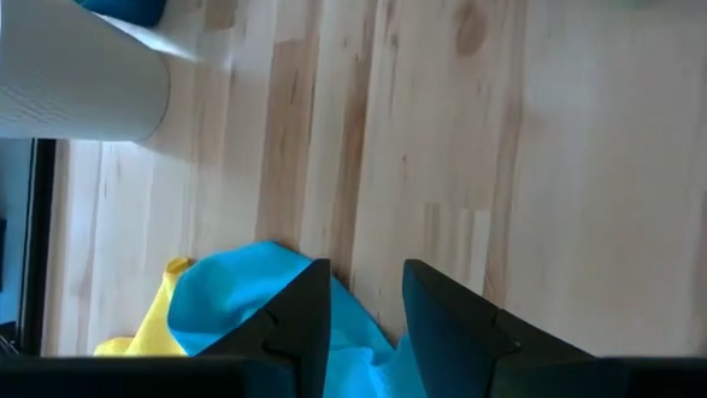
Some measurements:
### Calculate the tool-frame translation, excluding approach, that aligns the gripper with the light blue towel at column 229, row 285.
97 millimetres left, 106 millimetres down.

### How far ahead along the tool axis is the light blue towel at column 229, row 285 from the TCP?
175 millimetres.

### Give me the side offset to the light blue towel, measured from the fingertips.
97 millimetres left.

